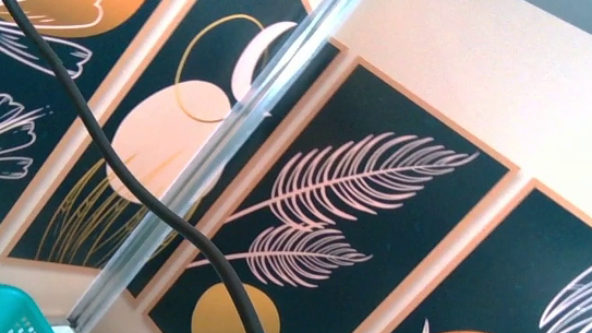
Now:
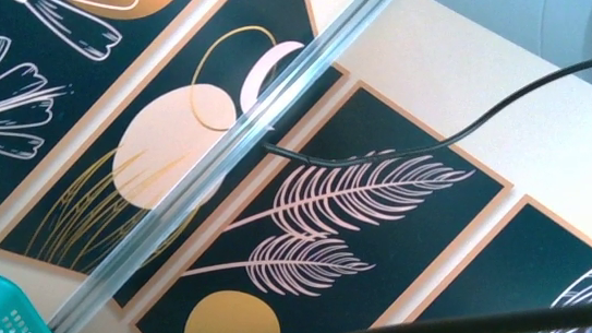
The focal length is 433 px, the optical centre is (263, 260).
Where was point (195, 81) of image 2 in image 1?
[179, 79]
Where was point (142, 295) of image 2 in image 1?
[152, 286]
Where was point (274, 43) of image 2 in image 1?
[261, 27]
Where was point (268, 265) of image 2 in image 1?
[267, 257]
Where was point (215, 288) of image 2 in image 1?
[217, 280]
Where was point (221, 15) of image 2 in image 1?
[196, 11]
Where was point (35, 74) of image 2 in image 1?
[10, 103]
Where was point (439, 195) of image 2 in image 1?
[440, 181]
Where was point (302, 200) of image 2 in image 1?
[299, 189]
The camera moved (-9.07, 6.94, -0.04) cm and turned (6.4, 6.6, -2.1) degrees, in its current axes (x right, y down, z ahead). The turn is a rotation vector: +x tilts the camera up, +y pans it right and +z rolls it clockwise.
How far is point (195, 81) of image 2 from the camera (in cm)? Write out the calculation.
Match in image 1: (179, 79)
Lens distortion: small
Corrected for the turn = (179, 79) rotated by (-6.4, -6.6, 2.1) degrees = (136, 126)
Parallax in x = 136 - 195 = -59 px
Pixels from centre = 136 - 263 = -127 px
Depth = (focal length * move right - pixels from centre * move ahead) / parallax = (433 * (-9.07) - (-127) * (-0.04)) / (-59) = (-3927.31 - 5.08) / (-59) = -3932.39 / (-59) = 66.7 cm
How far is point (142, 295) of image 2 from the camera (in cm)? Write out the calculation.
Match in image 1: (152, 286)
Lens distortion: small
Corrected for the turn = (152, 286) rotated by (-6.4, -6.6, 2.1) degrees = (93, 332)
Parallax in x = 93 - 142 = -49 px
Pixels from centre = 93 - 263 = -170 px
Depth = (focal length * move right - pixels from centre * move ahead) / parallax = (433 * (-9.07) - (-170) * (-0.04)) / (-49) = (-3927.31 - 6.8) / (-49) = -3934.11 / (-49) = 80.3 cm
